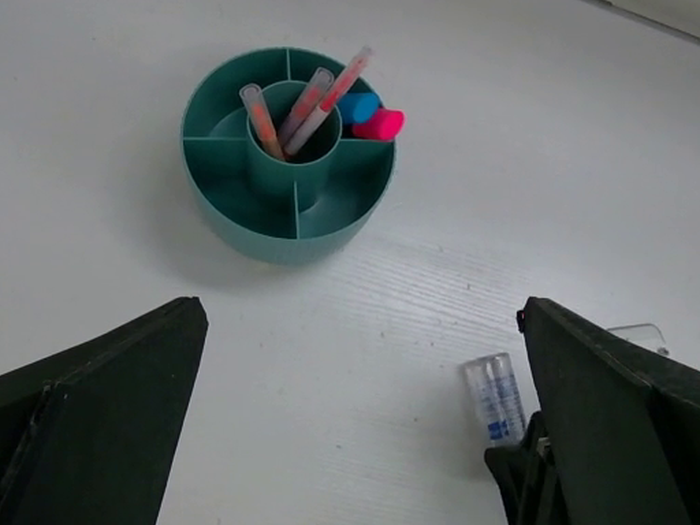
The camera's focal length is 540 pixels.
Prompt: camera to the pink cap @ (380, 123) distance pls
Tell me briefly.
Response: Roughly 367 mm.

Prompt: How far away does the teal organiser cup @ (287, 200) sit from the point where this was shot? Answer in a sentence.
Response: I'd estimate 393 mm.

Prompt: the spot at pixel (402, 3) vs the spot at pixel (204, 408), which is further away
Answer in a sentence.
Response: The more distant is the spot at pixel (402, 3).

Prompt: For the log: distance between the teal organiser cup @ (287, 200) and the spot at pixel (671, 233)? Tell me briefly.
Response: 394 mm or so.

